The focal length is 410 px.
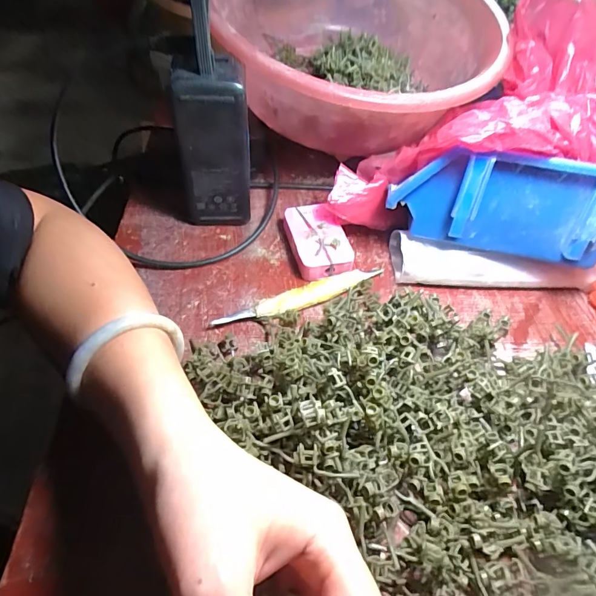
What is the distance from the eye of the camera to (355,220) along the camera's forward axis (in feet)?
1.172

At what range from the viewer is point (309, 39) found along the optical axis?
461 millimetres

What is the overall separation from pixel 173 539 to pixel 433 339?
0.214 metres

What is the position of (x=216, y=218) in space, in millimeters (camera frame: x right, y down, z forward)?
(-73, -70, 365)

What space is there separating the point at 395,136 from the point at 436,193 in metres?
0.072

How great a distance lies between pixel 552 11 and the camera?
0.353 m

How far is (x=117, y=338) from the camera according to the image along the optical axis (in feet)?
0.723

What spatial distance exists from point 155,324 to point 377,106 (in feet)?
0.696

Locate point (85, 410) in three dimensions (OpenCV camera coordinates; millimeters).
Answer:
(-119, 63, 229)

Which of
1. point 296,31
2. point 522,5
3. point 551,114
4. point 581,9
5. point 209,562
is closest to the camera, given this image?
point 209,562

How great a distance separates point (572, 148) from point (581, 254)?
0.256ft

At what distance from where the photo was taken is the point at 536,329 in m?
0.335

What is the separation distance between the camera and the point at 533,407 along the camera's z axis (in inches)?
10.78

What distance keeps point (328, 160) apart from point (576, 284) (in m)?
0.262

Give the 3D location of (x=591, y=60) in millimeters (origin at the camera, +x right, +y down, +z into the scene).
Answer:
(235, -190, 328)

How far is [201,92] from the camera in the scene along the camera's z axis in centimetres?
27.3

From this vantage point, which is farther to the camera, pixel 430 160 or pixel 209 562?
pixel 430 160

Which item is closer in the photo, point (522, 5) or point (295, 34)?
point (522, 5)

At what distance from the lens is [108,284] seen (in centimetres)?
24.5

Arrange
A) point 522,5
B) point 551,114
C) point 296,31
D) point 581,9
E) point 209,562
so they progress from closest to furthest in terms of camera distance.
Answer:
point 209,562 < point 551,114 < point 581,9 < point 522,5 < point 296,31

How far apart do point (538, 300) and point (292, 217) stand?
8.90 inches

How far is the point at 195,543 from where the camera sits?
0.479 feet

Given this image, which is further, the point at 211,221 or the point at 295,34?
the point at 295,34
